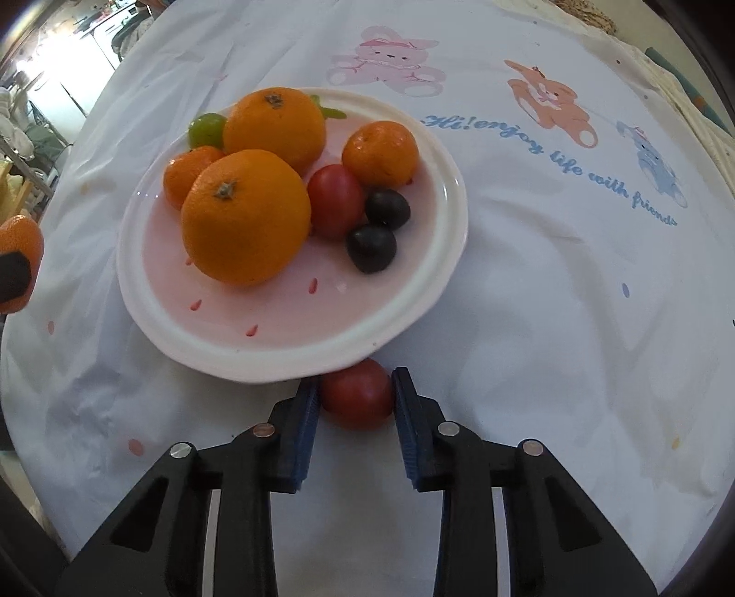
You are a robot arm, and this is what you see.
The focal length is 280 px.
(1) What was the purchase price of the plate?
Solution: The price of the plate cannot be determined from the photo.
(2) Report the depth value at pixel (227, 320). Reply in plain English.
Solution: From the look of it, pixel (227, 320) is 12.7 centimetres from the camera.
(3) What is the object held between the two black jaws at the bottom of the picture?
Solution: It is a small, round red item that resembles a cherry tomato.
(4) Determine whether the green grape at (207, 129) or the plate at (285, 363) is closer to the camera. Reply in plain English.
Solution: Of the green grape at (207, 129) and the plate at (285, 363), the lower depth value goes to the plate.
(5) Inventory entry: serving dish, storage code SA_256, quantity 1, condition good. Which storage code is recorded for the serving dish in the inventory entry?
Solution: SA_256
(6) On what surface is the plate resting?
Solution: A white tablecloth with printed cartoon animals.
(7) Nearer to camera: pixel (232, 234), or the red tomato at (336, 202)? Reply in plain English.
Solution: Checking pixel (232, 234) against the red tomato at (336, 202), the one with less depth is pixel (232, 234).
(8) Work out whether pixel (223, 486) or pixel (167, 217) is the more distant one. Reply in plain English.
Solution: Given pixel (223, 486) and pixel (167, 217), the farther one from the lens is pixel (167, 217).
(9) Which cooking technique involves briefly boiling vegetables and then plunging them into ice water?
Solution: Blanching.
